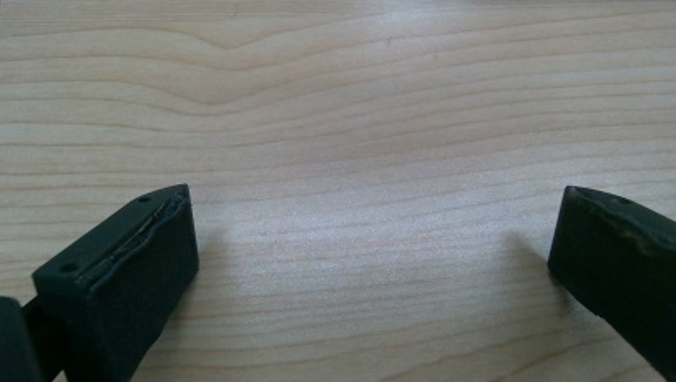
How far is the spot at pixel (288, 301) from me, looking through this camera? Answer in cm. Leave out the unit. 10
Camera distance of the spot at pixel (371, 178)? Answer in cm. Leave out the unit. 12
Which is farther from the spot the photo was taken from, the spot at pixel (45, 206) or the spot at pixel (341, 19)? spot at pixel (341, 19)
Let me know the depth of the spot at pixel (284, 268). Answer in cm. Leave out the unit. 10
